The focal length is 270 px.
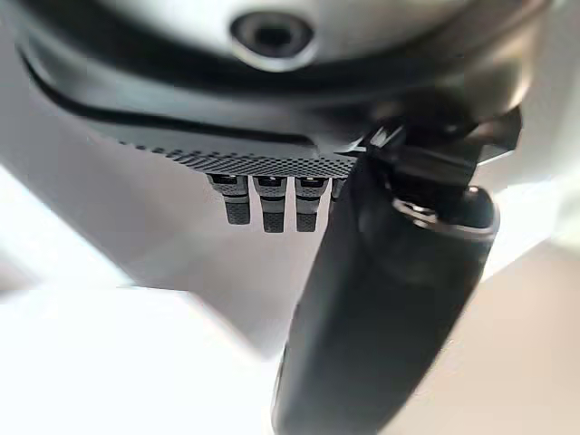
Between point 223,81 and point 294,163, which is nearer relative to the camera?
point 223,81

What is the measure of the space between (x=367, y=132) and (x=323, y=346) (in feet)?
0.164

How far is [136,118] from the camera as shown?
0.055 meters

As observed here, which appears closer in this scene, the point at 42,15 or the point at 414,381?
the point at 42,15

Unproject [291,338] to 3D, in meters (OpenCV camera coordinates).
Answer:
(-0.003, 0.030, 0.074)

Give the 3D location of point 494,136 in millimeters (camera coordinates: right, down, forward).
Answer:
(44, -21, 64)

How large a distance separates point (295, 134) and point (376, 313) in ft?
0.137

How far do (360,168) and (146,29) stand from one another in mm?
45

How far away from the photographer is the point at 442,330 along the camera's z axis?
58 millimetres

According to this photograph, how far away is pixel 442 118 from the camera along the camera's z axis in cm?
5.6

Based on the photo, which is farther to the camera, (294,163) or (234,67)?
(294,163)

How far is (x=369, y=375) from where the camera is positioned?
66 mm

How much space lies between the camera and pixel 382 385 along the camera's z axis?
66mm

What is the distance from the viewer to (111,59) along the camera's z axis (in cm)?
4.5

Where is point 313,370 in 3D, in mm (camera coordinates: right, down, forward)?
(2, 36, 70)

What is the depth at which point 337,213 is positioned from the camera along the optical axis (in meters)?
0.062

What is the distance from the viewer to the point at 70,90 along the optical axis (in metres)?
0.050

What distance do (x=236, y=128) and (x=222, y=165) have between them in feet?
0.081

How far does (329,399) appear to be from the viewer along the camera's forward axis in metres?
0.073

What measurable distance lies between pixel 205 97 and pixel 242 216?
144 mm
